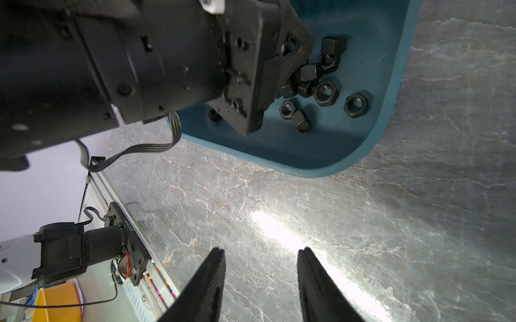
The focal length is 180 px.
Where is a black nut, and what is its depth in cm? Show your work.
Pixel: (326, 92)
Edge pixels: (319, 83), (332, 104)
Apparent span = √((332 − 319)² + (104 − 83)²) = 25 px
True span ≈ 2.4 cm
Distance from the camera = focal length × true span / apparent span = 180 × 2.4 / 25 = 17.3 cm
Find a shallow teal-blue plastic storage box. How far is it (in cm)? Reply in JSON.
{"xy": [377, 24], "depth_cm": 15.6}
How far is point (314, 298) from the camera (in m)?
0.06
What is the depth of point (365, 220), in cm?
15.8
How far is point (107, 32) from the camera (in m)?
0.07
